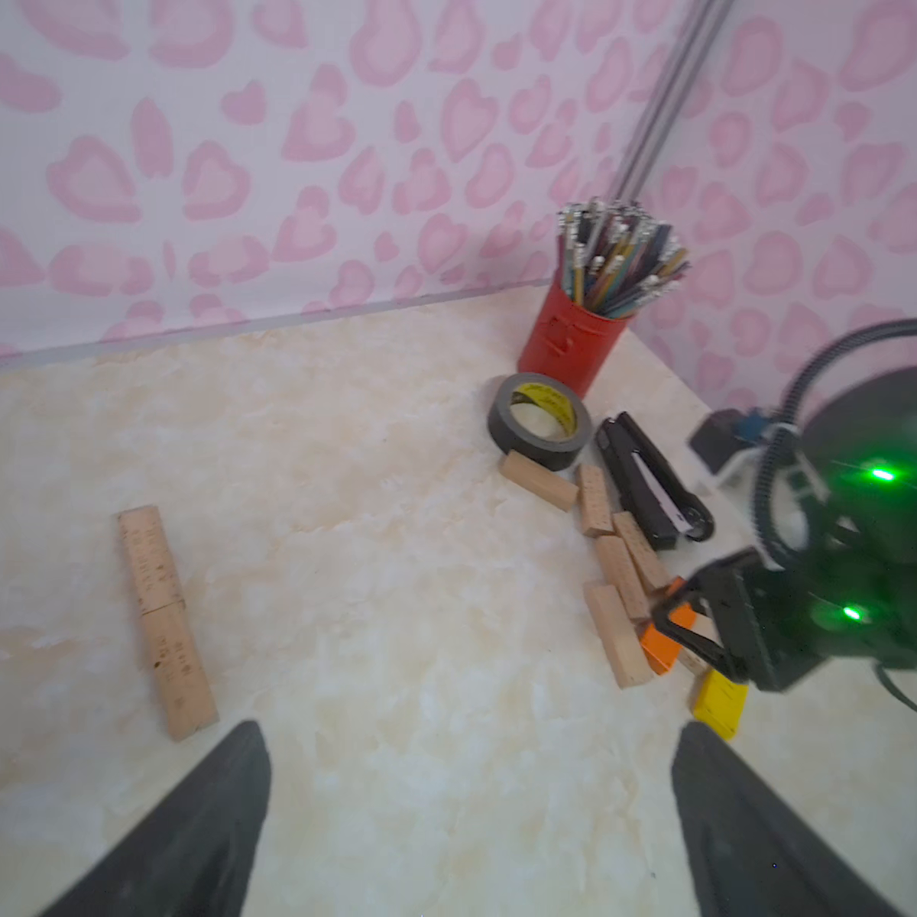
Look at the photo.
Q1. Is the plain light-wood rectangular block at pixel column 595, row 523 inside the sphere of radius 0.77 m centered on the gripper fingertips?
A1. Yes

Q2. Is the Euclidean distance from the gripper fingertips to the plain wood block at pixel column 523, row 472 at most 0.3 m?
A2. No

